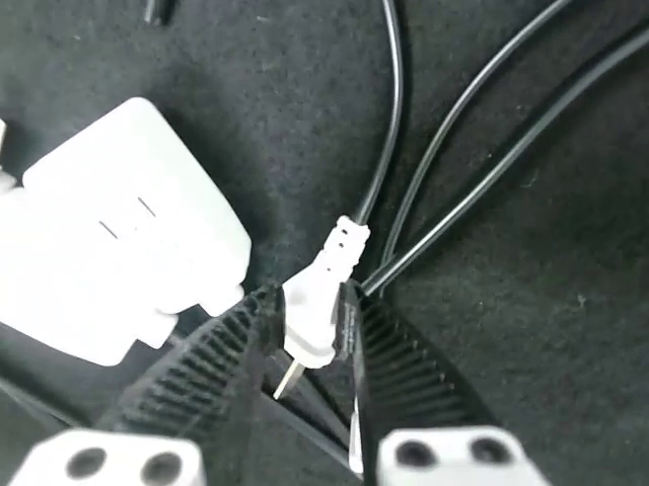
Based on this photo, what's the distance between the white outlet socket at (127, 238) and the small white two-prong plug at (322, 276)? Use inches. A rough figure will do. Roughly 2 inches
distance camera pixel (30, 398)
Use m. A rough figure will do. Roughly 0.15 metres
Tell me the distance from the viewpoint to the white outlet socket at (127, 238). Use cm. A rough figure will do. Roughly 11 centimetres
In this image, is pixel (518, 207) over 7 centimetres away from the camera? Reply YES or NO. YES
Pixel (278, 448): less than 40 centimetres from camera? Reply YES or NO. YES
